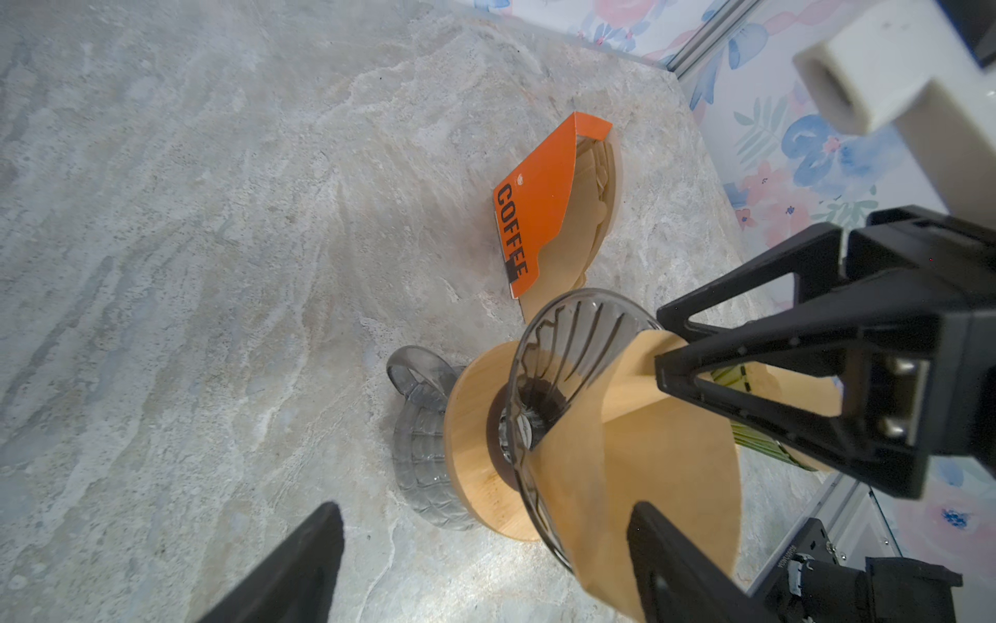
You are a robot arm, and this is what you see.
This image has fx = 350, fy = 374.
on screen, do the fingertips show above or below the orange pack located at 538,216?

In the camera image, the fingertips are below the orange pack located at 538,216.

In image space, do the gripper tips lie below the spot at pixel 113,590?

No.

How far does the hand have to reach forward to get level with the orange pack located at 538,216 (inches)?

Looks like 10.0 in.

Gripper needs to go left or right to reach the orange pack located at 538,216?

Right for the orange pack located at 538,216.

